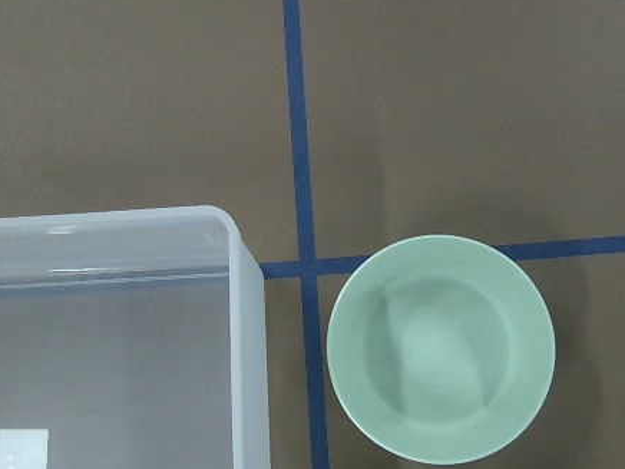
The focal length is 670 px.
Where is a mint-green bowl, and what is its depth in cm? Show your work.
Location: (442, 349)
Edge pixels: (327, 350), (555, 350)
Apparent size = 555 - 327 = 228 px
Actual size ≈ 12.0 cm
Depth = focal length · actual size / apparent size = 670 · 12.0 / 228 = 35.3 cm
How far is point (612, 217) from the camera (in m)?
0.401
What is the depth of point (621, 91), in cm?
41.1
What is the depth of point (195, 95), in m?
0.413
